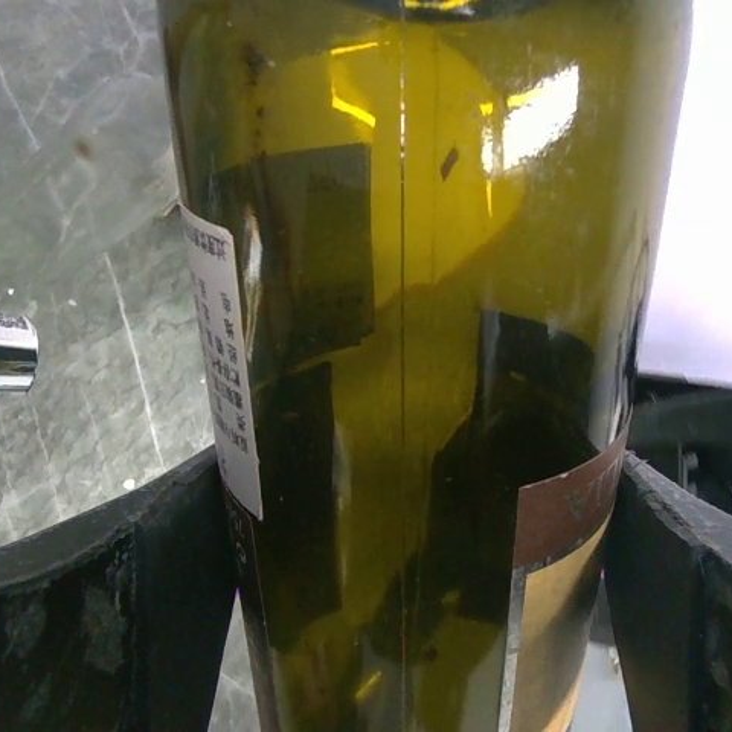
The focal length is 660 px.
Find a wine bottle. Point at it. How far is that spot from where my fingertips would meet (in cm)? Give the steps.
Where the fingertips would meet: at (427, 447), depth ≈ 14.9 cm
Wine bottle: at (421, 141), depth ≈ 7.0 cm
Forward = object depth - fingertip depth = 7.0 - 14.9 = -7.9 cm
Right of the fingertips ≈ 0.3 cm
Down from the fingertips ≈ -4.2 cm
Straight-line distance = √(forward² + right² + down²) = √((-7.9)² + 0.3² + (-4.2)²) = 9.0 cm
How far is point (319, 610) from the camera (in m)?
0.10
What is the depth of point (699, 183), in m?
0.71
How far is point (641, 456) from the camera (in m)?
0.28
